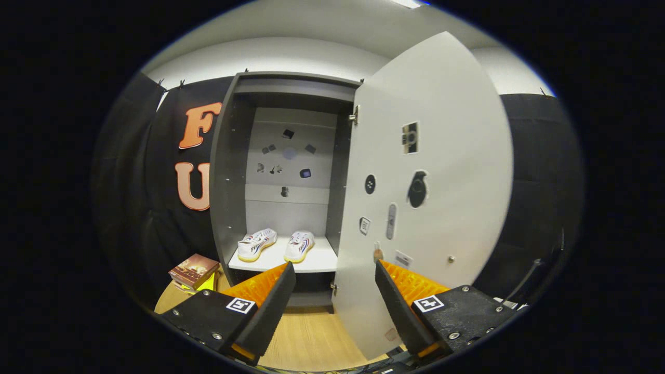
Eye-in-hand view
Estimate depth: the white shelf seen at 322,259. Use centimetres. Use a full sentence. The white shelf seen at 322,259 is at a depth of 51.1 cm.
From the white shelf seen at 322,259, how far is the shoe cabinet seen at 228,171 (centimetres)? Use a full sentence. From the white shelf seen at 322,259 to the shoe cabinet seen at 228,171 it is 42.3 cm.
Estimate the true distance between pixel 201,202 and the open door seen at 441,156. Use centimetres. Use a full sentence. The estimated distance from the open door seen at 441,156 to pixel 201,202 is 99.1 cm.
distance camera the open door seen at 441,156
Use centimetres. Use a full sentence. From the lens, the open door seen at 441,156 is about 15.5 cm away.
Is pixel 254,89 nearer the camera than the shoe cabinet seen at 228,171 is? yes
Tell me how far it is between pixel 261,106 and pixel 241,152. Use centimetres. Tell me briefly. Straight-line distance, pixel 261,106 to pixel 241,152: 23.9 cm.
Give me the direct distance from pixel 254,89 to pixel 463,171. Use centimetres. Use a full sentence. The estimated distance from pixel 463,171 to pixel 254,89 is 46.9 cm.
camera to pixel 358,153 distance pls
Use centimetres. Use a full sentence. The estimated depth of pixel 358,153 from the camera is 36.2 cm.
